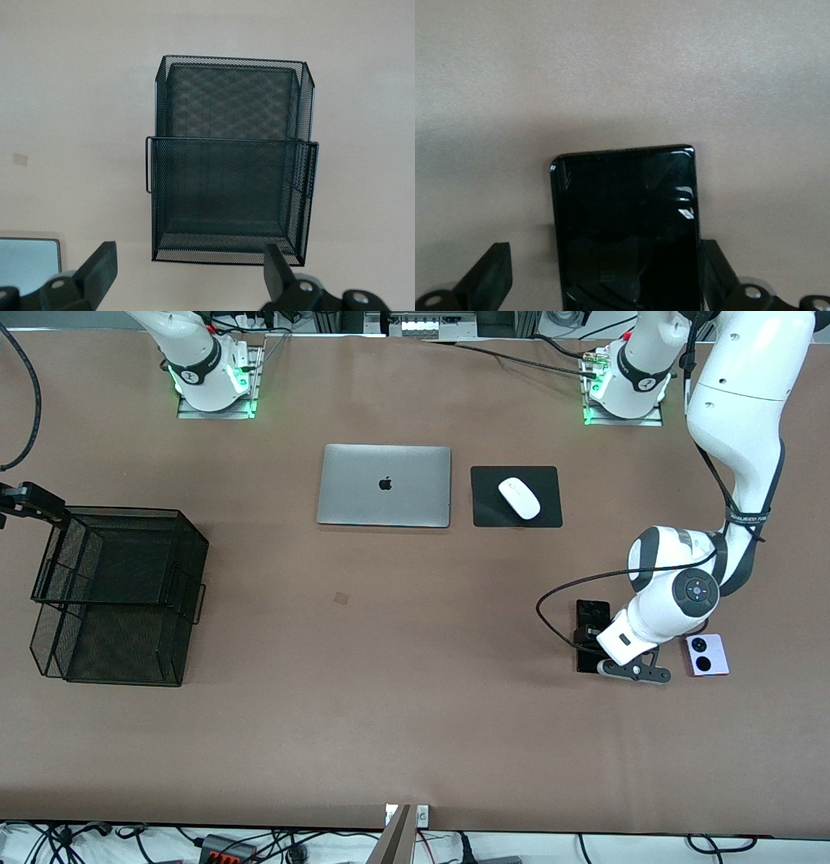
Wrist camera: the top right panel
1. How far back from the lens is the black phone located at (626, 234)? Use millimetres.
Around 157 millimetres
2. Do you need to move left to be aligned with the black phone located at (626, 234)? (yes/no)
No
3. If I want the jaws centered on the black phone located at (626, 234) vertically in the wrist view, how far up or down do I go? Use millimetres.
10 millimetres up
